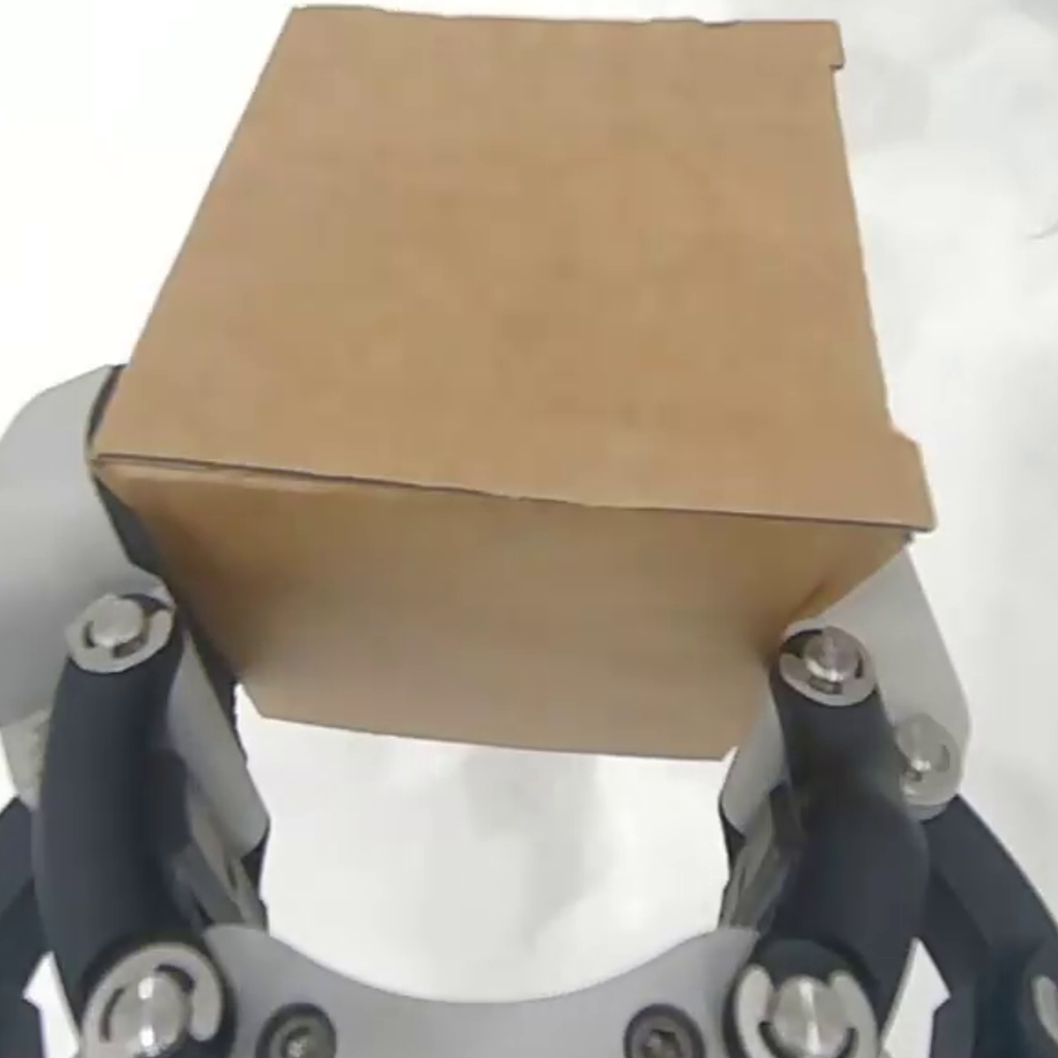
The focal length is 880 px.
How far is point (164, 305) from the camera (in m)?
0.093
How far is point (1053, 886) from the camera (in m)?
0.204
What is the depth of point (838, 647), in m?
0.087
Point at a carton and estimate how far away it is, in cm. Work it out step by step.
Location: (515, 348)
Edge pixels: (122, 371), (886, 395)
Size in pixels = sqrt((886 - 122)**2 + (395 - 371)**2) = 764 px
Physical size ~ 7.5 cm
Depth = focal length * physical size / size in pixels = 880 * 7.5 / 764 = 8.6 cm
